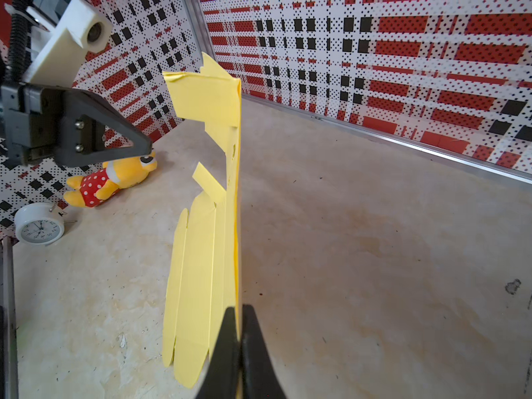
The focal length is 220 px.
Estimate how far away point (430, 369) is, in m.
0.234
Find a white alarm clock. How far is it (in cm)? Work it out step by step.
Position in the image: (39, 225)
Opposite edges: (39, 202), (39, 244)
Apparent size = 244 − 202 = 42 px
True size ≈ 9.6 cm
Distance = focal length × true size ÷ apparent size = 220 × 9.6 ÷ 42 = 50.3 cm
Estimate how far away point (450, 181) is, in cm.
35.2
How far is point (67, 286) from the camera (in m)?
0.430
